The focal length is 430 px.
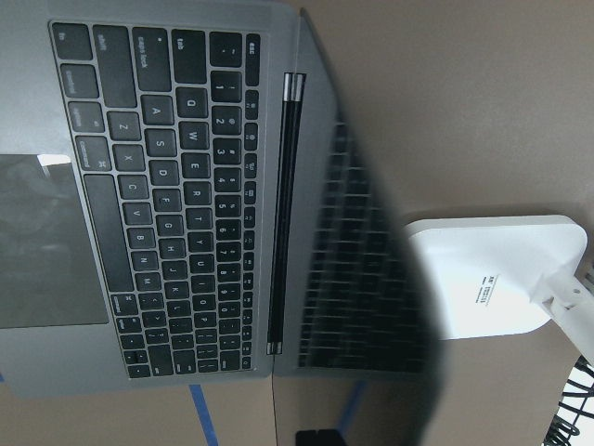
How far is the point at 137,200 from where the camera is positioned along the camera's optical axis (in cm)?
25.8

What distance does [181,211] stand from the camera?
0.876 ft

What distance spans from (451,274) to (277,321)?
14.4 cm

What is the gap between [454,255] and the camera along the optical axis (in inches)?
13.18

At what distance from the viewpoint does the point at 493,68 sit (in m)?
0.276

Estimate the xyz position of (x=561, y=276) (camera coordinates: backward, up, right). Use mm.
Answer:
(-357, -43, 219)

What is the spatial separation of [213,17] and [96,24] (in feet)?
0.186

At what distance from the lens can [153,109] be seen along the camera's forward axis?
0.761 ft

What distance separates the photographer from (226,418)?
16.33 inches

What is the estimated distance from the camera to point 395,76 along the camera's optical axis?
0.881ft

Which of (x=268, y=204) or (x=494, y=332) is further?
(x=494, y=332)

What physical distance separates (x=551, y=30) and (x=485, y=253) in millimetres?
161

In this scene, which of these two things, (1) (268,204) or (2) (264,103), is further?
(1) (268,204)

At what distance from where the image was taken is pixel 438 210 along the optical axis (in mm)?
326

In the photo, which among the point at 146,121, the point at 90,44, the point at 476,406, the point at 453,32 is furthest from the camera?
the point at 476,406

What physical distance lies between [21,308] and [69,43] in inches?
7.34

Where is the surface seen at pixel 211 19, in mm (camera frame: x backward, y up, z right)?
(-215, 103, -43)

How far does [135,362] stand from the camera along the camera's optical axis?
1.120ft

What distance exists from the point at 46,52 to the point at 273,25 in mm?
113

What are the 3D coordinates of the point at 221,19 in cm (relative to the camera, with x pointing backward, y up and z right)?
(-21.6, 10.3, -3.8)

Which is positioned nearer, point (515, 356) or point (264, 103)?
point (264, 103)

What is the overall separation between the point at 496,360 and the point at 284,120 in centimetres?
33.8

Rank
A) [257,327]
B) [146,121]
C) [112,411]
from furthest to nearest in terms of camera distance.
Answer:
[112,411] → [257,327] → [146,121]
